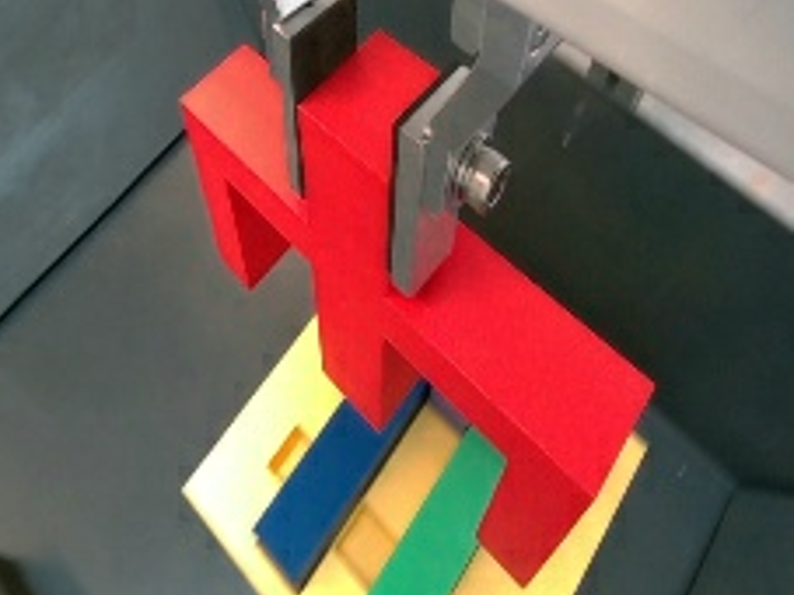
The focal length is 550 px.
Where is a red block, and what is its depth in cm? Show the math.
Pixel: (529, 372)
Endpoints: (232, 59), (607, 475)
Apparent size = sqrt((607 - 232)**2 + (475 - 59)**2) = 560 px
Real size ~ 15.6 cm
Distance from the camera = focal length * real size / apparent size = 550 * 15.6 / 560 = 15.3 cm
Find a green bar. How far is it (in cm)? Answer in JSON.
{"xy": [417, 579], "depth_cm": 32.9}
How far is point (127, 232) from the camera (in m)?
0.524
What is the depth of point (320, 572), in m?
0.359
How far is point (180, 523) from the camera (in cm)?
42.7
